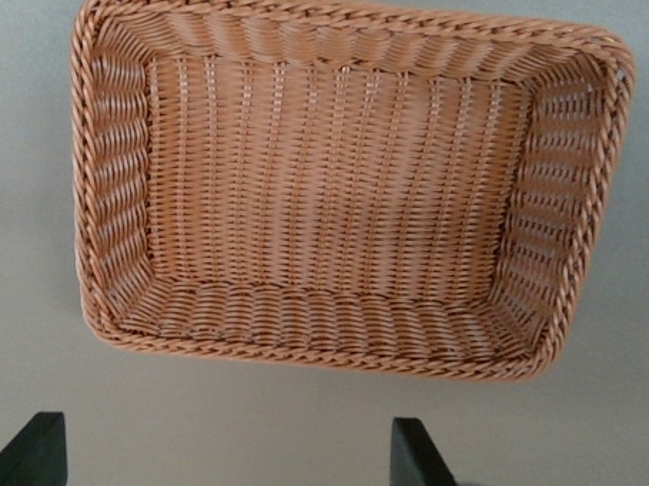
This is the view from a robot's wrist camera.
In reality, the brown wicker basket is 24.2 centimetres wide.
The length of the brown wicker basket is about 34.3 centimetres.
The camera is separated from the brown wicker basket by 41.8 centimetres.
